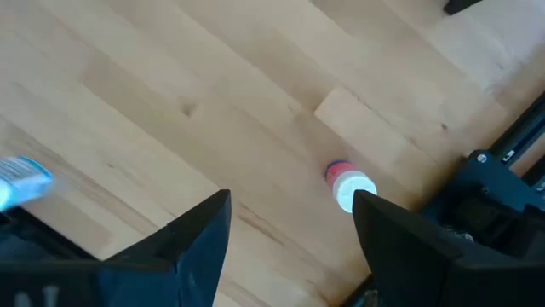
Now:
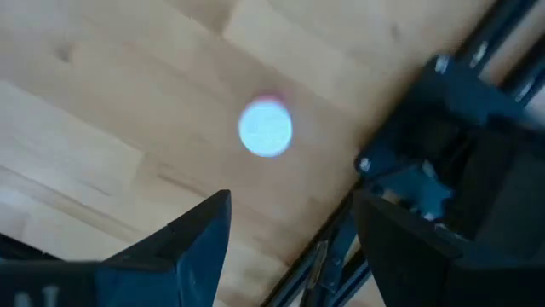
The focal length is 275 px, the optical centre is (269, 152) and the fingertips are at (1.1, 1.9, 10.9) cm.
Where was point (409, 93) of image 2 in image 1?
[454, 176]
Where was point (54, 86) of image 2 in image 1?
[172, 133]
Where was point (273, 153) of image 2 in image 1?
[345, 207]
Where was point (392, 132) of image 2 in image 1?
[439, 206]
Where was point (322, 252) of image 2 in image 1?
[371, 300]
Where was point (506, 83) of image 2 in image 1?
[529, 176]
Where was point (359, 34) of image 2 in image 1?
[419, 127]
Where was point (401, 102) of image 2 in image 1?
[447, 183]
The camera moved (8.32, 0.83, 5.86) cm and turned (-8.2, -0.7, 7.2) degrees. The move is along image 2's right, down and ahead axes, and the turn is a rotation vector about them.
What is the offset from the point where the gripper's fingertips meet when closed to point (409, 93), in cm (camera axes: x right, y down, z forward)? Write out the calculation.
In image 1: (454, 176)
Lens distortion: small
With the camera's turn undone = (454, 176) rotated by (8.2, 0.7, -7.2) degrees = (459, 113)
Disparity in x = 459 - 409 = 50 px
Pixels from centre = 459 - 269 = 190 px
Depth = (focal length · move right - pixels from centre · move ahead) / disparity = (275 · 8.32 - 190 · 5.86) / 50 = (2288 - 1113.4) / 50 = 1174.6 / 50 = 23.5 cm
Right of the camera ≈ 12.0 cm
Down from the camera ≈ -5.2 cm
Offset = (right, down, depth) - fingertips = (12.0, -5.2, 23.5) - (1.1, 1.9, 10.9) = (10.9, -7.1, 12.6) cm
Would the fingertips close on that exact spot? no
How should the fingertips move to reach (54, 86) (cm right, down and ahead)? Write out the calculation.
In image 1: (172, 133)
Lens distortion: small
With the camera's turn undone = (172, 133) rotated by (8.2, 0.7, -7.2) degrees = (170, 105)
Disparity in x = 170 - 54 = 116 px
Pixels from centre = 170 - 269 = -99 px
Depth = (focal length · move right - pixels from centre · move ahead) / disparity = (275 · 8.32 - (-99) · 5.86) / 116 = (2288 - (-580.14)) / 116 = 2868.14 / 116 = 24.7 cm
Right of the camera ≈ -19.7 cm
Down from the camera ≈ -6.0 cm
Offset = (right, down, depth) - fingertips = (-19.7, -6.0, 24.7) - (1.1, 1.9, 10.9) = (-20.8, -7.9, 13.8) cm
Would the fingertips close on that exact spot? no
